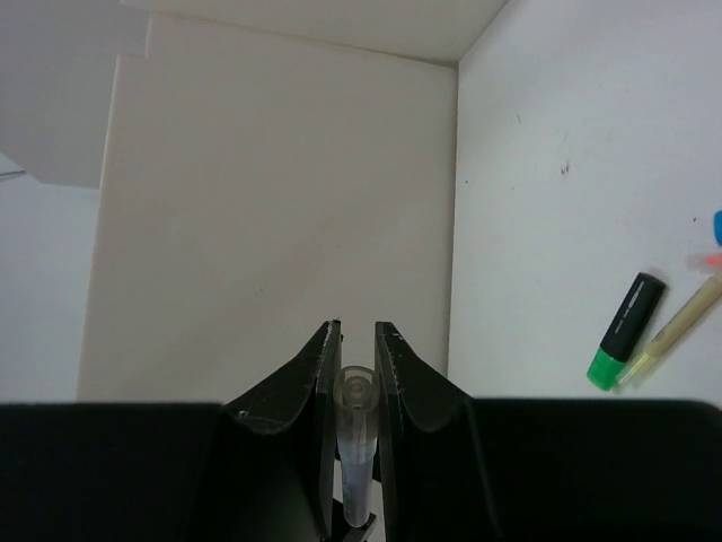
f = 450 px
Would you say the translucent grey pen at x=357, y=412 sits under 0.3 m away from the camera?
yes
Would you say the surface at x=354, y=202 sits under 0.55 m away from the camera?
no
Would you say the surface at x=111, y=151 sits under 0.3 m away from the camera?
no
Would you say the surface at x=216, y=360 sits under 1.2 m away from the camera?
yes
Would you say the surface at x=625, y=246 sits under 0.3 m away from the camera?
no
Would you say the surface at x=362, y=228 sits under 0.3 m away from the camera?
no
